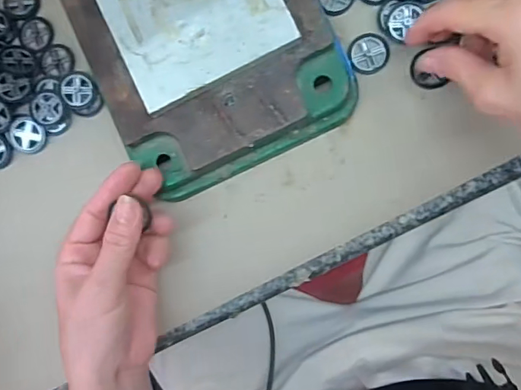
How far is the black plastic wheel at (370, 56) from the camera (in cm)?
32.6
